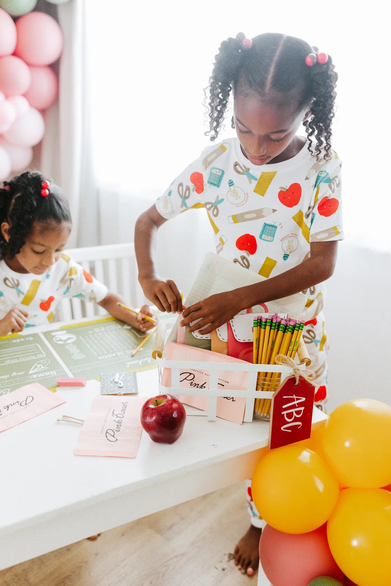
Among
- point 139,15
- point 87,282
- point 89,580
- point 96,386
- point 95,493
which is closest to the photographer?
point 95,493

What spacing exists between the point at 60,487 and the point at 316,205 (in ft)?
2.32

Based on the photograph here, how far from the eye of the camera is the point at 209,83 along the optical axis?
0.93 m

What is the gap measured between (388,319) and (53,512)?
4.06ft

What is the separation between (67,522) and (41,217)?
957mm

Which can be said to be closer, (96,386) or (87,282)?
(96,386)

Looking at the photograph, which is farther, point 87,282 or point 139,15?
point 139,15

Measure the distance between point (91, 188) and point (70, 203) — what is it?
0.15 meters

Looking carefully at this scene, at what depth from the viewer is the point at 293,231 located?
39.6 inches

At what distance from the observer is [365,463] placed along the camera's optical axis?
741 mm

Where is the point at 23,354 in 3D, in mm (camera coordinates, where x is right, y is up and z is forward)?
(-437, -155, 1137)

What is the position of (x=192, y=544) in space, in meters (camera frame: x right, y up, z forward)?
(-0.01, -0.81, 1.44)

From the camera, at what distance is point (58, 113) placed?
8.18 ft

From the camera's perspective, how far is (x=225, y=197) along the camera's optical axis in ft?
3.43

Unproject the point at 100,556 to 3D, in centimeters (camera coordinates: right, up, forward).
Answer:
(-29, -82, 139)

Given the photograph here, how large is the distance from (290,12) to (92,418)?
1.42 m

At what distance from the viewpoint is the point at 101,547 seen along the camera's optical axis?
1.42 metres

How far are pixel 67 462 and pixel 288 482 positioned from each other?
370 mm

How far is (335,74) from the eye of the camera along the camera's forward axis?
2.65ft

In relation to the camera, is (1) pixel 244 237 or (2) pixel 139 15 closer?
(1) pixel 244 237

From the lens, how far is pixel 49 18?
6.97 ft

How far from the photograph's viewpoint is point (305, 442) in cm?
87

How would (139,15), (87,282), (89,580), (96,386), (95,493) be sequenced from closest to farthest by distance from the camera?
(95,493)
(96,386)
(89,580)
(87,282)
(139,15)
